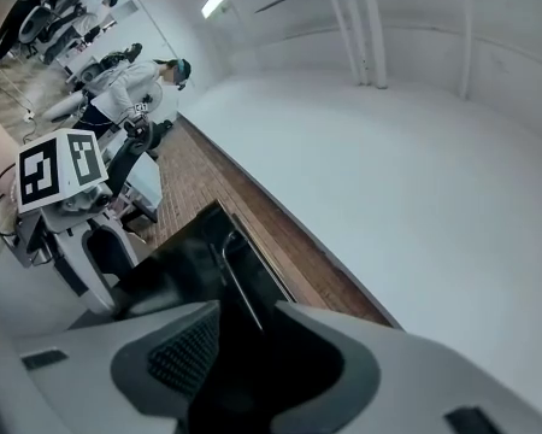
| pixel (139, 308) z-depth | 0.14 metres |
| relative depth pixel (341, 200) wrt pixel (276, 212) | -0.25 metres |
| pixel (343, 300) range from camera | 0.71 metres |
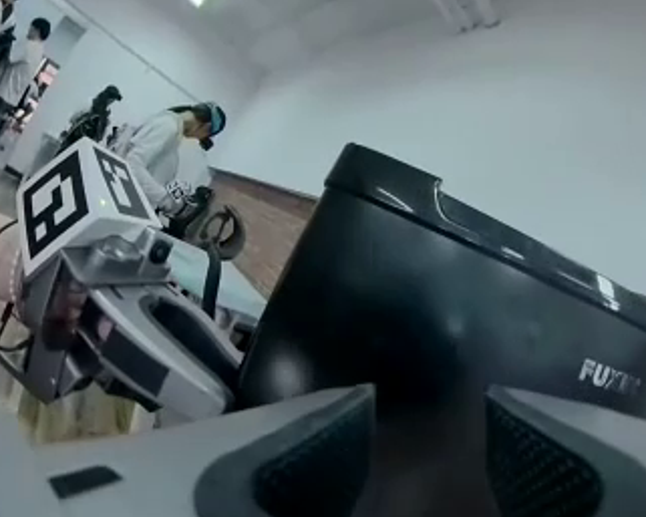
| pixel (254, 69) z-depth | 4.55 metres |
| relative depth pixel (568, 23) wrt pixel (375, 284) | 0.79 metres |
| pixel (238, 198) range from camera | 3.50 metres |
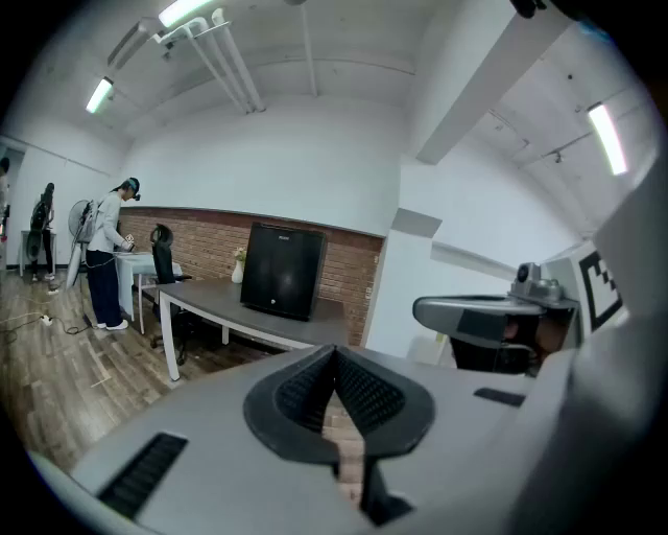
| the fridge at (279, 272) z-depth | 0.82 metres |
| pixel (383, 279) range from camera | 1.33 metres |
